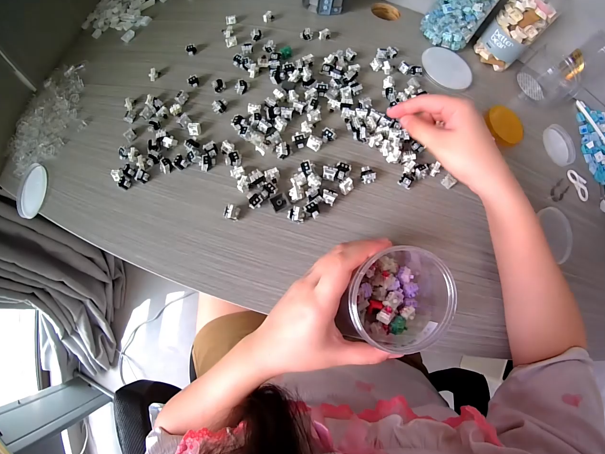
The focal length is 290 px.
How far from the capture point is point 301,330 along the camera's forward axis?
0.741ft

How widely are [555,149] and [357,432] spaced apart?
48.9cm

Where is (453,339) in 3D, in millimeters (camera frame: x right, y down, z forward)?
(162, 127, 275)

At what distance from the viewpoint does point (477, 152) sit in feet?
0.743

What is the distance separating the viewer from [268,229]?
30.3cm

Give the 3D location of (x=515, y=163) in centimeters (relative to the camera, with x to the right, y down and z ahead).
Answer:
(29.4, -9.2, 32.6)

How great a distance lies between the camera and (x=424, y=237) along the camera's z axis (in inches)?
11.96

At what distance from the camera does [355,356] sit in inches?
8.78

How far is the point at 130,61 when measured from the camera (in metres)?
0.349

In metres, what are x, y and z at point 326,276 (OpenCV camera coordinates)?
(0.018, 0.038, 0.225)

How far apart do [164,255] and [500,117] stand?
0.464 m

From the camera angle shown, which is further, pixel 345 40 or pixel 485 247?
pixel 345 40

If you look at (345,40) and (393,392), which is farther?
(345,40)

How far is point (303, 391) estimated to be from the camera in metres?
0.308

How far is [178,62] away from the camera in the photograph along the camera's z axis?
0.347 m

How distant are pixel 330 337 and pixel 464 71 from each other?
15.57 inches

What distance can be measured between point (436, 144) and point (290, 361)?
9.34 inches

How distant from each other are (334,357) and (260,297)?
101 millimetres

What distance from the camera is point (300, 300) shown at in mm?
234

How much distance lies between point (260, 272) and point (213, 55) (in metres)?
0.300
